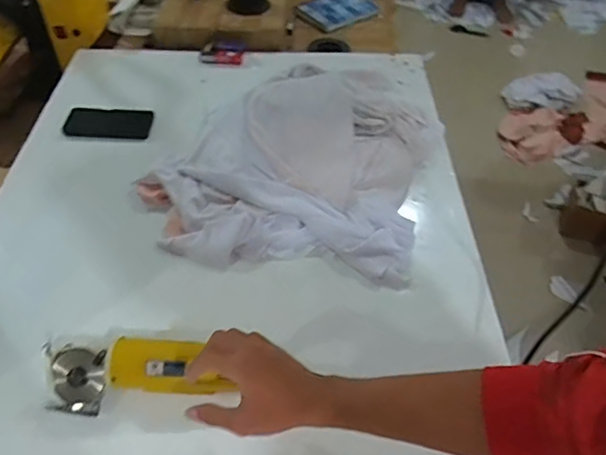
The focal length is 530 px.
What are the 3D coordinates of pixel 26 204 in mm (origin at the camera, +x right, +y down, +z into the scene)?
(-470, -39, 881)

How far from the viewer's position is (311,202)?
84.3cm

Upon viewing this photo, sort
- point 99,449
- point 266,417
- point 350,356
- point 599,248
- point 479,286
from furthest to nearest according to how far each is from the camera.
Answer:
point 599,248, point 479,286, point 350,356, point 99,449, point 266,417

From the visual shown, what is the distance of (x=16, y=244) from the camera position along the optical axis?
83.3 centimetres

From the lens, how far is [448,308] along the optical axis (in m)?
0.749

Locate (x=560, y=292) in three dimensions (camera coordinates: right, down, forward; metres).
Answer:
(0.826, 0.210, 1.730)

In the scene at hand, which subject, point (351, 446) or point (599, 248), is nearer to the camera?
point (351, 446)

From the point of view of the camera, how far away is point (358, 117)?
0.942 metres

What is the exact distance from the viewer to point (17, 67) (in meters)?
1.298

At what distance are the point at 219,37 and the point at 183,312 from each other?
0.702 m

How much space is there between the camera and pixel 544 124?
2.244m

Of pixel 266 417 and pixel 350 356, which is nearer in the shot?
pixel 266 417

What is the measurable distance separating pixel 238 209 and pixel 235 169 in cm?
9.7

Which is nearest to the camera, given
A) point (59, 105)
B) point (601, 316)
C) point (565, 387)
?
point (565, 387)

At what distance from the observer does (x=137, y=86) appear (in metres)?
1.090

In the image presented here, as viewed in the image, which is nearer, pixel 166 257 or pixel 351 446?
pixel 351 446

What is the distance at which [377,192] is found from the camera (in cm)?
87.0

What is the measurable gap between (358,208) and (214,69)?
1.738ft

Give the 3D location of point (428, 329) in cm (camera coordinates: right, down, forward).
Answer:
(17.1, 13.9, 72.7)

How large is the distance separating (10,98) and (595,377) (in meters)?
1.378

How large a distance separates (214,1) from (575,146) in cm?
156.3

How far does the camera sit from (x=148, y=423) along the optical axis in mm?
627

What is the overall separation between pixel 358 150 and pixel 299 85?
0.157 m
